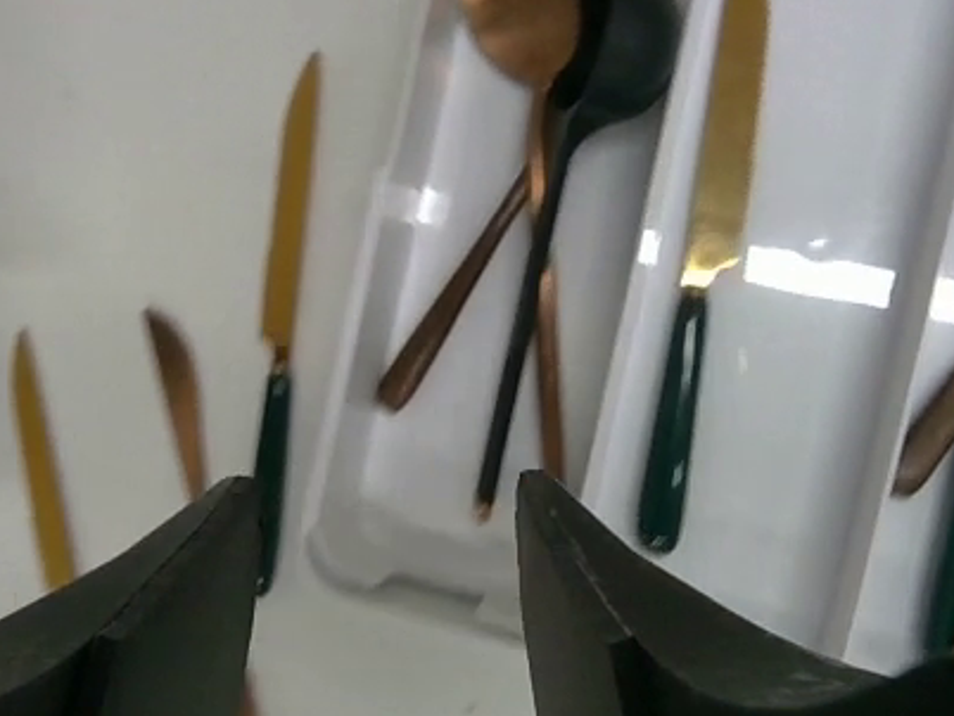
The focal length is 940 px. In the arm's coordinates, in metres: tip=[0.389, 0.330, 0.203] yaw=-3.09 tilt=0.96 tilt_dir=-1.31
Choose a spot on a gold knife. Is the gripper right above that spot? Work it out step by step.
Gold knife: at (729, 145)
Spot straight below the gripper: (555, 456)
Gap right in the image ≈ 0.058 m
Gap up in the image ≈ 0.096 m
Image right, in the arm's axes = (cos(yaw), sin(yaw)) = (cos(-3.09), sin(-3.09)) = (-0.999, -0.052)
Image up, in the arm's axes = (-sin(yaw), cos(yaw)) = (0.052, -0.999)
Move = gap right × image right + gap up × image up = 0.058 × (-0.999, -0.052) + 0.096 × (0.052, -0.999) = (-0.053, -0.099) m
New position = tip + move = (0.389, 0.330) + (-0.053, -0.099) = (0.336, 0.231) m
Length of the move = √((-0.053)² + (-0.099)²) = 0.112 m
Lined up (within 0.02 m)? 0.112 ≥ 0.02, so no
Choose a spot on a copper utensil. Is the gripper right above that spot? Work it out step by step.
Copper utensil: at (169, 352)
Spot straight below the gripper: (555, 456)
Gap right in the image ≈ -0.144 m
Gap up in the image ≈ 0.039 m
Image right, in the arm's axes = (cos(yaw), sin(yaw)) = (cos(-3.09), sin(-3.09)) = (-0.999, -0.052)
Image up, in the arm's axes = (-sin(yaw), cos(yaw)) = (0.052, -0.999)
Move = gap right × image right + gap up × image up = -0.144 × (-0.999, -0.052) + 0.039 × (0.052, -0.999) = (0.146, -0.031) m
New position = tip + move = (0.389, 0.330) + (0.146, -0.031) = (0.535, 0.299) m
Length of the move = √(0.146² + (-0.031)²) = 0.149 m
Lined up (within 0.02 m)? 0.149 ≥ 0.02, so no
